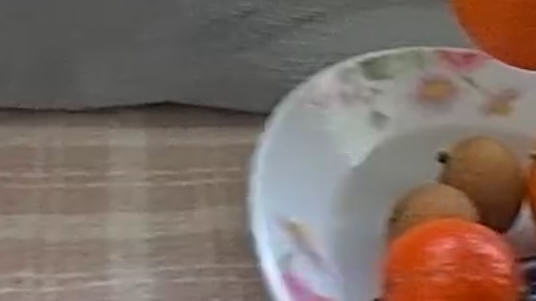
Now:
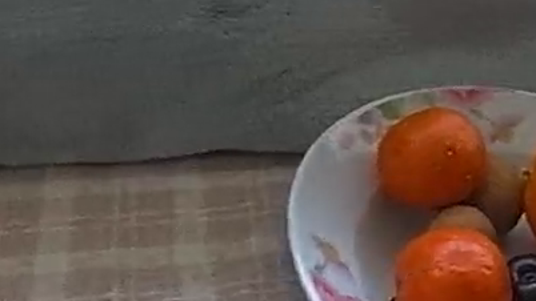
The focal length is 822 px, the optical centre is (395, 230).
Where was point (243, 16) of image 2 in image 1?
out of view
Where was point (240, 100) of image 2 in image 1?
[195, 44]
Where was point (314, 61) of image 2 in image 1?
[286, 4]
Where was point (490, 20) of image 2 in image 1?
out of view
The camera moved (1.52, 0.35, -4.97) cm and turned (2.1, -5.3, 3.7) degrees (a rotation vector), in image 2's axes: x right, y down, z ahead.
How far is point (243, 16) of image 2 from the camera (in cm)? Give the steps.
In image 1: out of view, so can't triangulate
Depth ~ 28.6 cm
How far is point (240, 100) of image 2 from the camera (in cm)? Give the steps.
In image 1: (195, 44)
Lens distortion: too large to triangulate
Depth ~ 29.7 cm
